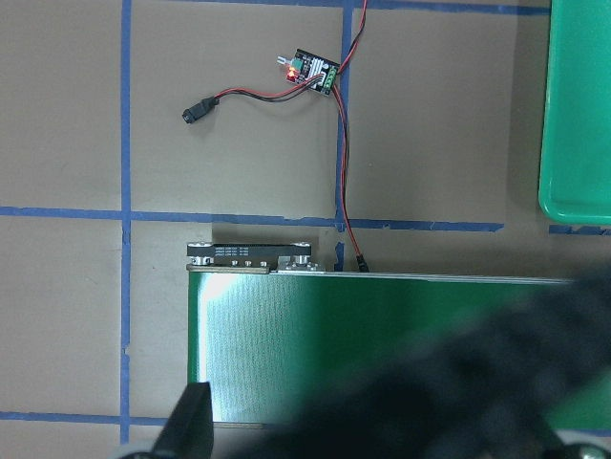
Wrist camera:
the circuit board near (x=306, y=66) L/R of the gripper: left
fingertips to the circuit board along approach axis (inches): 13.5
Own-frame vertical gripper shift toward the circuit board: up
